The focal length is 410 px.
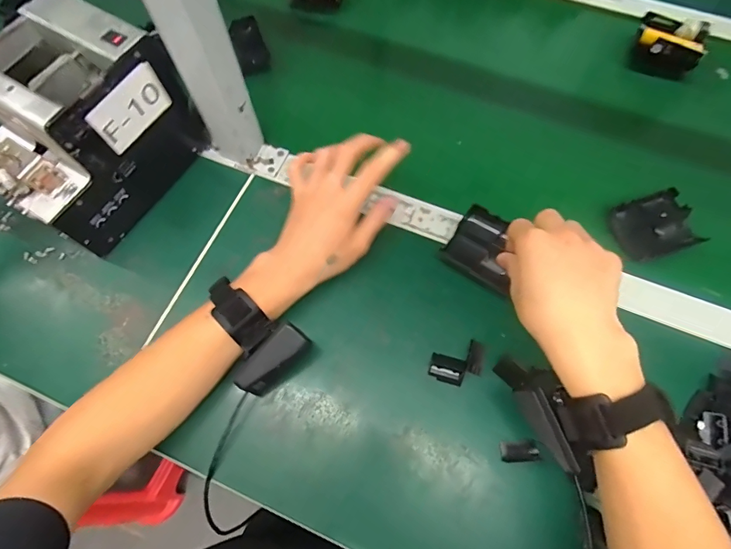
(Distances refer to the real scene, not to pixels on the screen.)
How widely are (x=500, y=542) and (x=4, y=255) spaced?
22.28 inches

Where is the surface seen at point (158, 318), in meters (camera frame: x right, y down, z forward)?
(-0.209, 0.044, 0.412)

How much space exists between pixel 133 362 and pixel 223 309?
0.084 m

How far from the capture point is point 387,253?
41.8 cm

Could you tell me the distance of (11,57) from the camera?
375 millimetres

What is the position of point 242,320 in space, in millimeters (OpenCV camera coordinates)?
(-108, 40, 360)

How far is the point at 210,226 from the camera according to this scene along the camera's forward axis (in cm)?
44.8

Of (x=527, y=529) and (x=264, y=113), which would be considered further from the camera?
(x=264, y=113)

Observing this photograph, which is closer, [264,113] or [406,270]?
[406,270]

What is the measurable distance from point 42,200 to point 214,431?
0.265 metres

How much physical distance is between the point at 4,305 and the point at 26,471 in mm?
219

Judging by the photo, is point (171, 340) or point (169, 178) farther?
point (169, 178)

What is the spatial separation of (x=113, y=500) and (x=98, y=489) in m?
0.687

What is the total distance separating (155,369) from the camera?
0.340 metres

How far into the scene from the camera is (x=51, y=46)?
397 millimetres

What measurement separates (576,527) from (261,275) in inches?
13.53

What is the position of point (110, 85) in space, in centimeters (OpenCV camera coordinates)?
(-21.7, -16.0, 34.7)

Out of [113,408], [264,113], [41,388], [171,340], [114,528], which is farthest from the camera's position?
[114,528]

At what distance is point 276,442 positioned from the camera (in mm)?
367

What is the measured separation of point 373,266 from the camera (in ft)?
1.368

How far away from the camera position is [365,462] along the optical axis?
369mm

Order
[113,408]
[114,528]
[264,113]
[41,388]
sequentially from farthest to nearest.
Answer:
[114,528]
[264,113]
[41,388]
[113,408]

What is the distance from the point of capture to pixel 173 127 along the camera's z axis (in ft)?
1.405
